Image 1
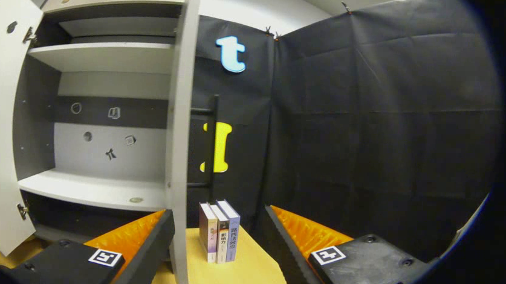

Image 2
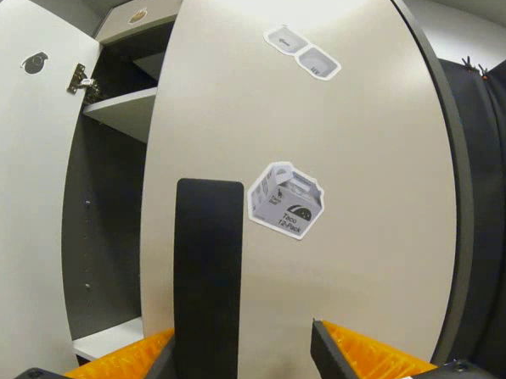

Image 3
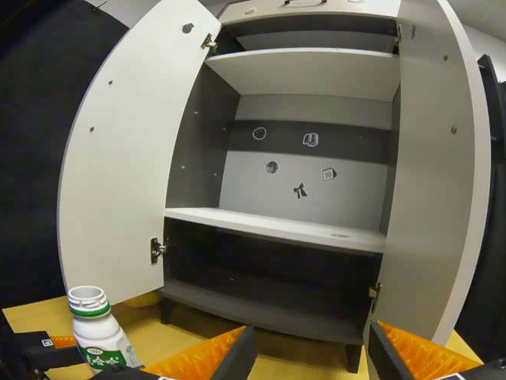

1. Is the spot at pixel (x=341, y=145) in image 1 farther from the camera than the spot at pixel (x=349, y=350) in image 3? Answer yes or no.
yes
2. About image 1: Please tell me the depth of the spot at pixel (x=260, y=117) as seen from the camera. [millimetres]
1181 mm
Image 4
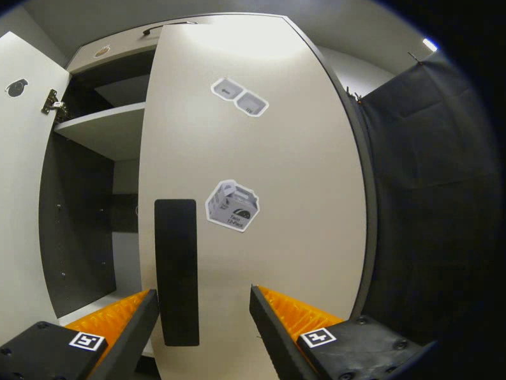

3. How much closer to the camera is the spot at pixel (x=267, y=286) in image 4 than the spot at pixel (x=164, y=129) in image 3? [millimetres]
328 mm
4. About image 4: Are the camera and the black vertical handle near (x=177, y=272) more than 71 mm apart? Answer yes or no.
yes
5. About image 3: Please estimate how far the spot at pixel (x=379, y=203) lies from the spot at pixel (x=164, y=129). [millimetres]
577 mm
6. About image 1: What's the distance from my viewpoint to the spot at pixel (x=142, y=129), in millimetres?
587 mm
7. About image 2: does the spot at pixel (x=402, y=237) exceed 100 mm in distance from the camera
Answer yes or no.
yes
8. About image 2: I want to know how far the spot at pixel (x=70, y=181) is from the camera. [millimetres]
355 mm
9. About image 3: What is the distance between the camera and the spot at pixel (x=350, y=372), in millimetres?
353 mm
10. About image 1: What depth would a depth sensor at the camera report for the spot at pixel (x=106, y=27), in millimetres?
406 mm
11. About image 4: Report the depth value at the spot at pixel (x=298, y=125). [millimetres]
206 mm
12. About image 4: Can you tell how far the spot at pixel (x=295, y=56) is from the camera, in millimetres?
237 mm
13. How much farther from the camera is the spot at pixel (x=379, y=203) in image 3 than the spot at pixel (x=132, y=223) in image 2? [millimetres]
77 mm
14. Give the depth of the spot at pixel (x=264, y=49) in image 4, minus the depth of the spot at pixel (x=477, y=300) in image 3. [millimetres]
-378 mm
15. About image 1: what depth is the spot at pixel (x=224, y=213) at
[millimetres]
626 mm
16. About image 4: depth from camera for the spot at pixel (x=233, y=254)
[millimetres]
167 mm
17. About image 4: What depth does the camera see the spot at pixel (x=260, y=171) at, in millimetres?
185 mm
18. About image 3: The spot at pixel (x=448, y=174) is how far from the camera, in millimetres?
161 mm
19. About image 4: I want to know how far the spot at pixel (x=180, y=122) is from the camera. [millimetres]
177 mm
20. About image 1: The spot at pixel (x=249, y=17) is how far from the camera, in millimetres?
1261 mm
